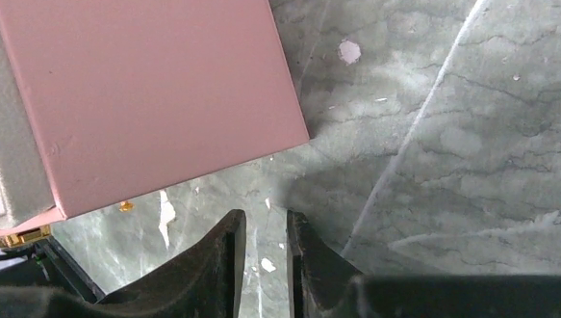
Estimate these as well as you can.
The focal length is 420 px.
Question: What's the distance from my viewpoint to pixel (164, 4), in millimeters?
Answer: Around 109 mm.

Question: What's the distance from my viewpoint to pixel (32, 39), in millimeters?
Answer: Around 87 mm.

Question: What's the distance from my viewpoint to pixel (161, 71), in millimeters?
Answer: Around 106 mm.

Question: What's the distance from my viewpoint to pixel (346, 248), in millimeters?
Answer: Around 139 mm.

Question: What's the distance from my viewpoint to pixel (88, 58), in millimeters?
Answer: Around 94 mm.

